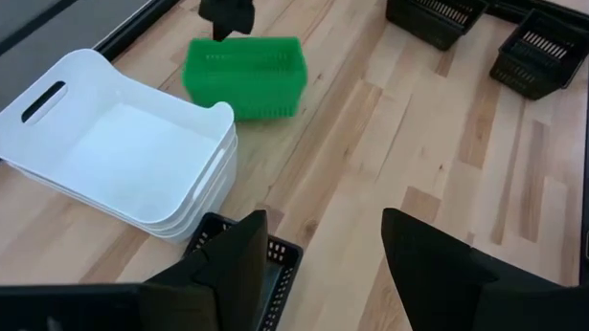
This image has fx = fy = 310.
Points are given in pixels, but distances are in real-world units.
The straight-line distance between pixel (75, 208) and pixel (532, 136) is 65.3 centimeters.
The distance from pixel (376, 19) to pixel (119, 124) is 47.4 centimeters.
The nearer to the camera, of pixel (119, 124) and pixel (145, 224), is pixel (145, 224).
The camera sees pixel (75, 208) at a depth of 37.5 centimeters.
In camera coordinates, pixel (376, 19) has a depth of 57.7 centimeters.
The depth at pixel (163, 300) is 4.0 centimeters.
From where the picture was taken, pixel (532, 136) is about 47.7 centimeters away.
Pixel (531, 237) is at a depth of 39.9 centimeters.
